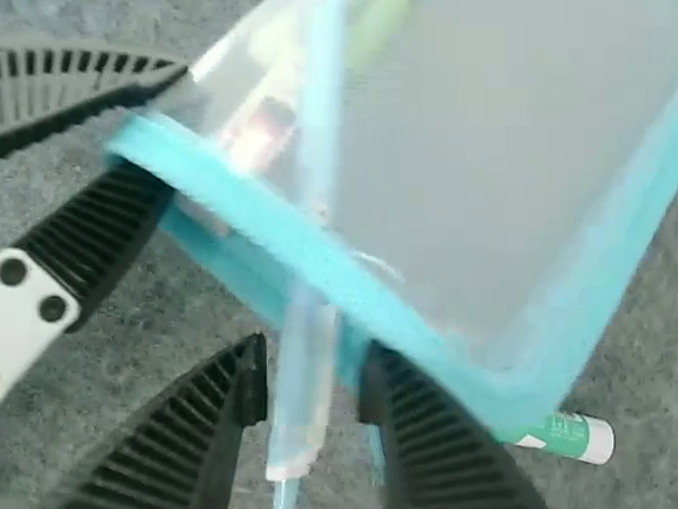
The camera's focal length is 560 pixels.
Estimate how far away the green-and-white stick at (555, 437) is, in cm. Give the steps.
True size ≈ 1.8 cm
Edges: (552, 452), (561, 413)
Size in the image = √((561 - 552)² + (452 - 413)²) = 40 px
Distance from the camera = focal length × true size / size in the image = 560 × 1.8 / 40 = 25.2 cm
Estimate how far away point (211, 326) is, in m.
0.244
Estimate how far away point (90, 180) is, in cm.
23.5
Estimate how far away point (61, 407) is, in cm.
24.6
